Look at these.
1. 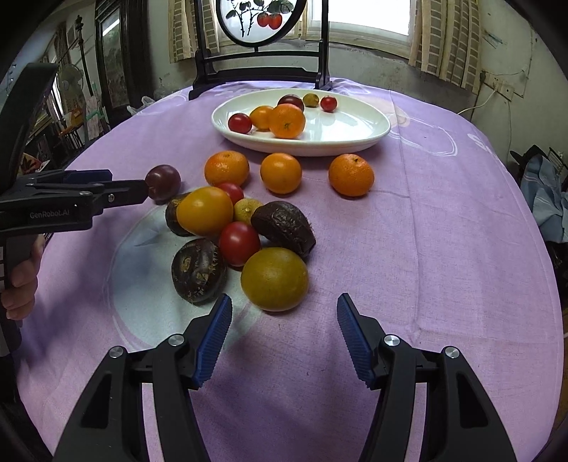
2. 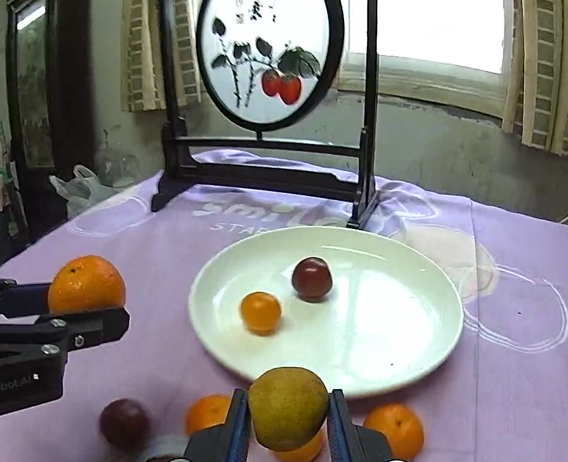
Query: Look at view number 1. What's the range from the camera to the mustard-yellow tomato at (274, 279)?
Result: 11.3 centimetres
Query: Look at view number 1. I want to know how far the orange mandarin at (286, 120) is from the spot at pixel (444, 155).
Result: 24.5 centimetres
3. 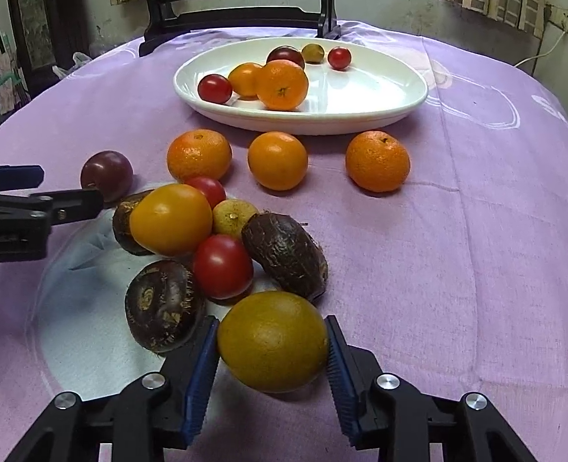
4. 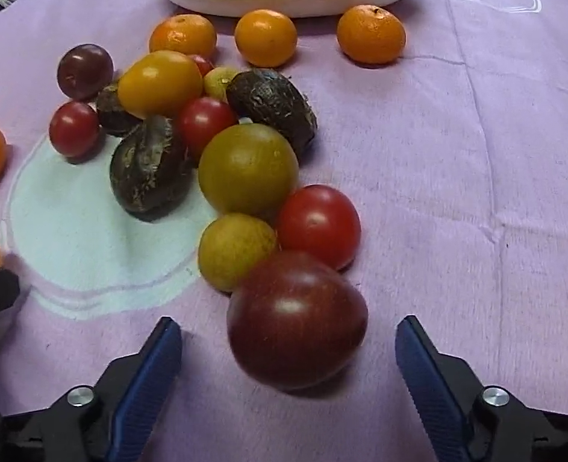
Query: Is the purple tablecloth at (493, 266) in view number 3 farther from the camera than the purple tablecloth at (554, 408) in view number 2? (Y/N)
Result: N
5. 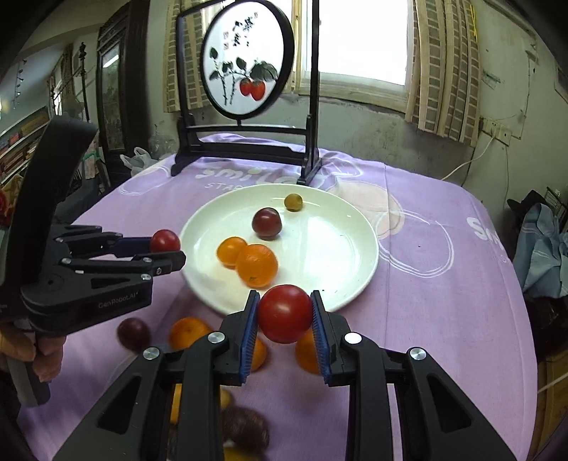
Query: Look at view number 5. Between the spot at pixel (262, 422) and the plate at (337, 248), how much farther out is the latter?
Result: 16.1 centimetres
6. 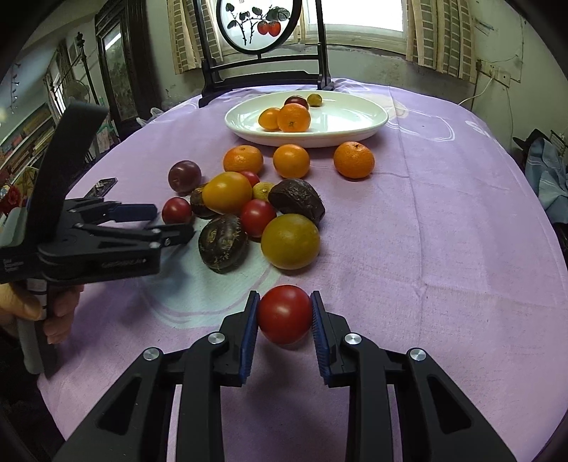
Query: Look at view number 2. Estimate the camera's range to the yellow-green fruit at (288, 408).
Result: 9.4 centimetres
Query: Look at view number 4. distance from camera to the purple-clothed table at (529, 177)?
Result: 15.4 centimetres
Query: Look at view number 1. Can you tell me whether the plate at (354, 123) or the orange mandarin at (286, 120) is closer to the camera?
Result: the orange mandarin
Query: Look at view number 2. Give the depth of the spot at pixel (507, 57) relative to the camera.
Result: 85.7 centimetres
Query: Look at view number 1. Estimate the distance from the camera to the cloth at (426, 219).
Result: 17.8 centimetres
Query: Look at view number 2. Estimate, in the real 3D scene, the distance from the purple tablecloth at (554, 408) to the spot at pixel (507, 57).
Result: 103.1 centimetres
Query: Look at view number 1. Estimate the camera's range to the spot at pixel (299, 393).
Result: 10.2 centimetres
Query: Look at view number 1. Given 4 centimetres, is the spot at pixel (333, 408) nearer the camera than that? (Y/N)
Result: N
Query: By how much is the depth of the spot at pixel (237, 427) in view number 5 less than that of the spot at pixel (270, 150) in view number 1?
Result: 10.2 centimetres
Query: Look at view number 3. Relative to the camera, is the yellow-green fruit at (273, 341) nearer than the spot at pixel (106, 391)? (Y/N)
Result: Y
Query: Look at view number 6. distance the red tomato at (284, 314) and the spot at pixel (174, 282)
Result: 10.6 centimetres
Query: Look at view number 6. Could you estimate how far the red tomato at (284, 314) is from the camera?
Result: 10.1 centimetres
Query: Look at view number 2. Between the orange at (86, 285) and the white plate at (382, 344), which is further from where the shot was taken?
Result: the white plate
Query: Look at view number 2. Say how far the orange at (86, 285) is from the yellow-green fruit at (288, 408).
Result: 12.4 centimetres
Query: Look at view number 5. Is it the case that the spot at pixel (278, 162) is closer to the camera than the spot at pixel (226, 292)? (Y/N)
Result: N
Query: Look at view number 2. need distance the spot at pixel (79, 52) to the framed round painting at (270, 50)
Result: 132.6 centimetres
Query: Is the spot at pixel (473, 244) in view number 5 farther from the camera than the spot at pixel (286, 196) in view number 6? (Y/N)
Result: Y
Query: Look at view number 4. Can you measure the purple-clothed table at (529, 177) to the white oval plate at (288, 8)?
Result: 18.2 centimetres
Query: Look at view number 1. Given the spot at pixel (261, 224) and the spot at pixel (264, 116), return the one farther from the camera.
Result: the spot at pixel (264, 116)
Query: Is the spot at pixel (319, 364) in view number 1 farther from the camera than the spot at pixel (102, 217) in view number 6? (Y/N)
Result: N
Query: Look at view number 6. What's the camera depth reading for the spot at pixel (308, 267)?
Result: 15.6 centimetres
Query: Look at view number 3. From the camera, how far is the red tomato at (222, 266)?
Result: 13.2 centimetres
